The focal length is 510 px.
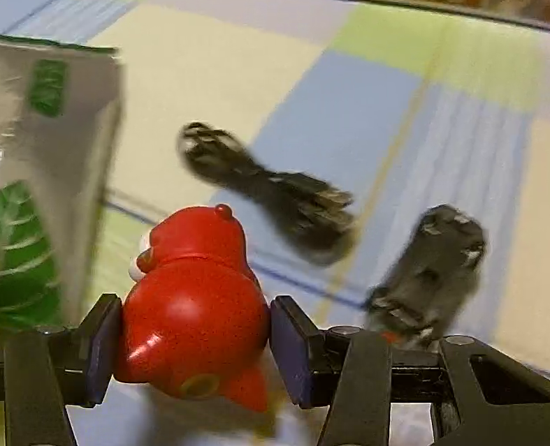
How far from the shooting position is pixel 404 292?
7.92 inches

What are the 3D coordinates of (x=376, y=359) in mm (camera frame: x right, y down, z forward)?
(18, 24, 90)

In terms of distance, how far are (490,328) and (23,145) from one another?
0.222m

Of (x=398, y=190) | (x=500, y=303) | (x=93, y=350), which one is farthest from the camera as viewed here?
(x=398, y=190)

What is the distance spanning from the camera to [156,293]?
0.415 feet

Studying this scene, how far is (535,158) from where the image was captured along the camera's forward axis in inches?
11.04

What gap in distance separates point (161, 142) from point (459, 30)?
24.2cm

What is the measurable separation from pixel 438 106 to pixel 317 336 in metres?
0.234

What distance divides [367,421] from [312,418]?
0.405 feet

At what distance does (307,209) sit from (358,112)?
96 mm

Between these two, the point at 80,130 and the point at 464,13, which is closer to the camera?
the point at 80,130

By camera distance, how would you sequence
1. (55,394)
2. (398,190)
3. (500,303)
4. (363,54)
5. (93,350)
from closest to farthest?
(55,394)
(93,350)
(500,303)
(398,190)
(363,54)

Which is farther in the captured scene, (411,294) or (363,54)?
(363,54)

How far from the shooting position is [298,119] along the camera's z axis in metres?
0.287

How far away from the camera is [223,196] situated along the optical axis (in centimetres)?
24.8

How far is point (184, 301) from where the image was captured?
124 mm

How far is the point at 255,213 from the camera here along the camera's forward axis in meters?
0.244

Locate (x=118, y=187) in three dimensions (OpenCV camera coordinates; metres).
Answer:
(-0.076, -0.017, 0.248)

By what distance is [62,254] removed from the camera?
0.204 m

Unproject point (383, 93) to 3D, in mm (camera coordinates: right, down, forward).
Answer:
(67, -76, 305)

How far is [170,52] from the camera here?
320mm

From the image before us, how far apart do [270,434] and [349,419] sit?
0.394 ft

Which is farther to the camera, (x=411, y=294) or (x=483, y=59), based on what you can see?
(x=483, y=59)
